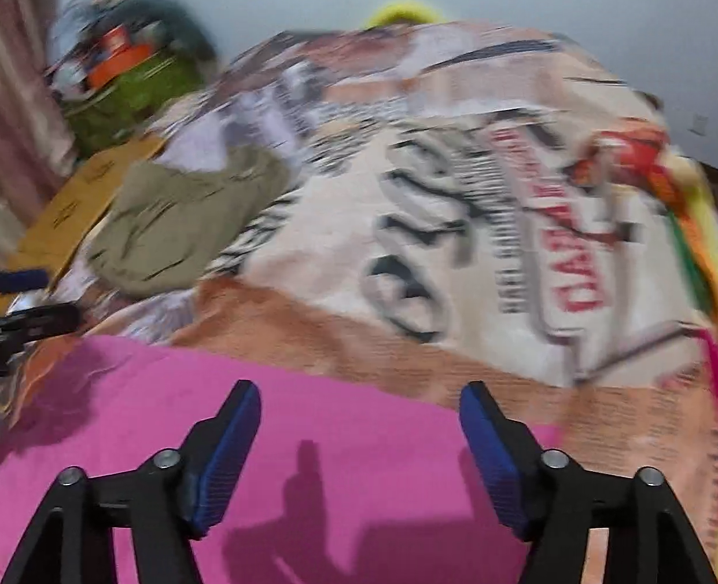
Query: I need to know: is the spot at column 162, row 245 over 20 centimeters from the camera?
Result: yes
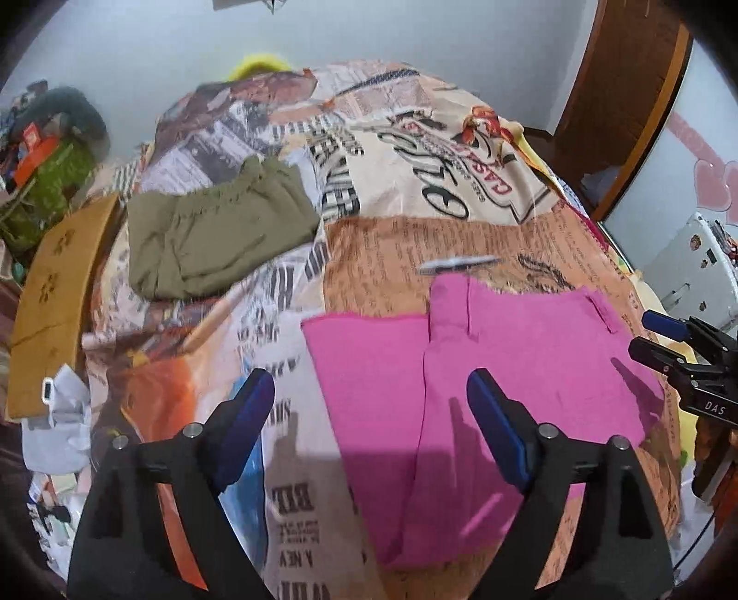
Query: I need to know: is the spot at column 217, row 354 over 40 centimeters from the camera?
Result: no
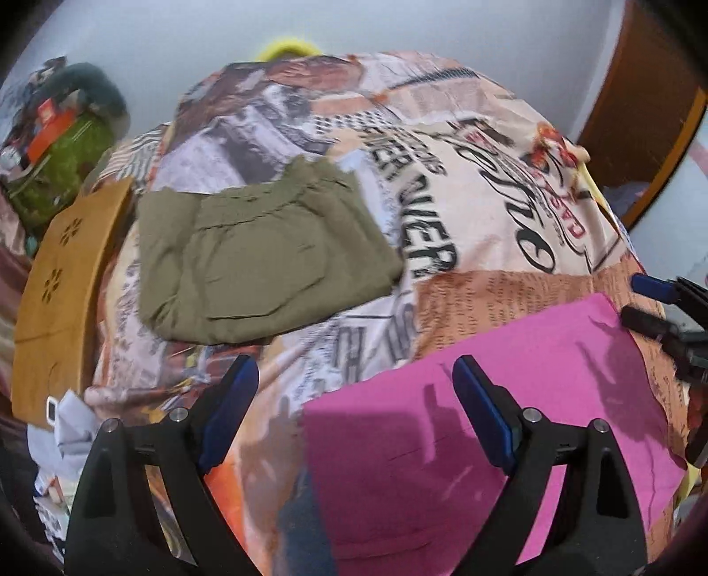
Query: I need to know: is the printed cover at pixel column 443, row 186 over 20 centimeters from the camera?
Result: yes
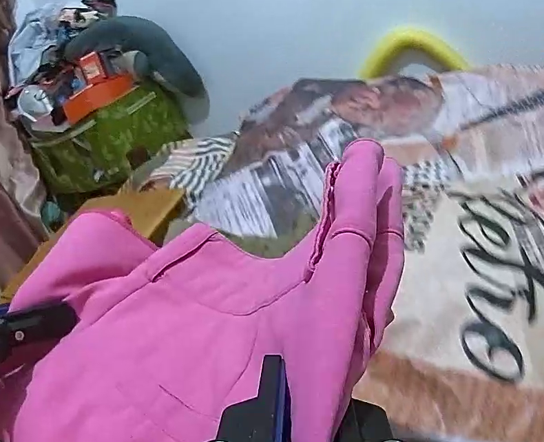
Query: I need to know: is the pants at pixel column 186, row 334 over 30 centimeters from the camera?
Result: no
